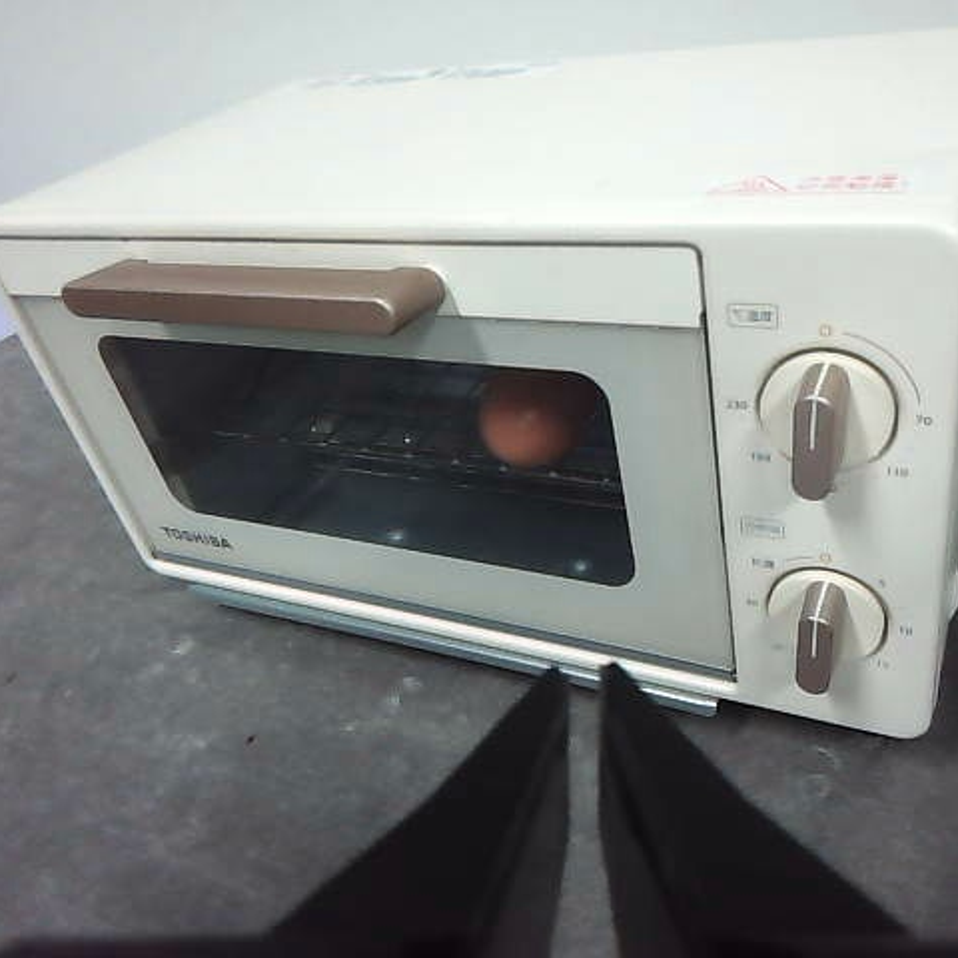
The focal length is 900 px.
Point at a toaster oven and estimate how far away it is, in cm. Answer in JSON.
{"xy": [525, 180], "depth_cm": 27.5}
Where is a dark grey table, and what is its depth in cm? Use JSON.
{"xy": [106, 801], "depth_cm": 36.4}
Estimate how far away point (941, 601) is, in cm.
26.5
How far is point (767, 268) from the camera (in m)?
0.225
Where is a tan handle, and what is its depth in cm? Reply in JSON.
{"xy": [246, 298], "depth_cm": 26.8}
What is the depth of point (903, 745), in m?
0.331
